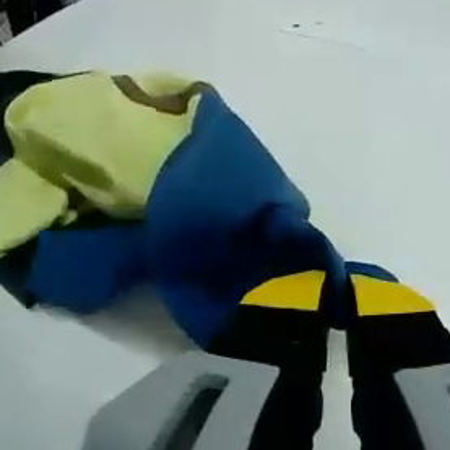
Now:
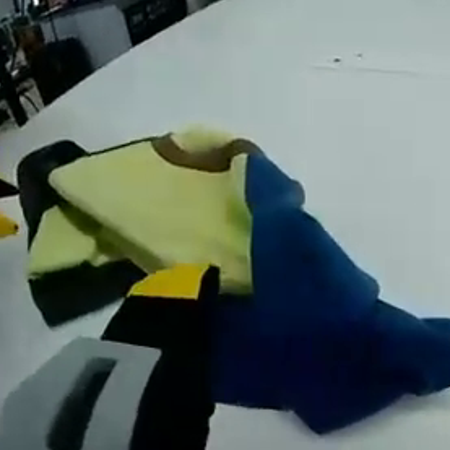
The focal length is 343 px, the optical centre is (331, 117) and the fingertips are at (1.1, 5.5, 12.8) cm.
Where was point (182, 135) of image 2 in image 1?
[144, 78]
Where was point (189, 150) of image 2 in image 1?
[148, 91]
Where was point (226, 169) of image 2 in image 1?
[182, 112]
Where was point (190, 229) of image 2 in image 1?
[133, 161]
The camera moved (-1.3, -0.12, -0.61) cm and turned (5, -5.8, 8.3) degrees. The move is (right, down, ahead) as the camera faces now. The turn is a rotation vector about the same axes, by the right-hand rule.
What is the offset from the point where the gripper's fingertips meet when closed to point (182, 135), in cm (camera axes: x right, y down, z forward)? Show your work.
Match in image 1: (144, 78)
Lens distortion: too large to triangulate
Depth ~ 26.6 cm
Right of the camera ~ -12.3 cm
Down from the camera ~ 1.5 cm
From the fingertips = (right, down, depth) - fingertips = (-12.3, 1.5, 26.6) - (1.1, 5.5, 12.8) = (-13.4, -4.0, 13.8) cm
Between the fingers? no
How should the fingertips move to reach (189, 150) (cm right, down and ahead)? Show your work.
Match in image 1: (148, 91)
Lens distortion: too large to triangulate
Depth ~ 25.5 cm
Right of the camera ~ -11.3 cm
Down from the camera ~ 2.6 cm
From the fingertips = (right, down, depth) - fingertips = (-11.3, 2.6, 25.5) - (1.1, 5.5, 12.8) = (-12.4, -2.9, 12.7) cm
Between the fingers? no
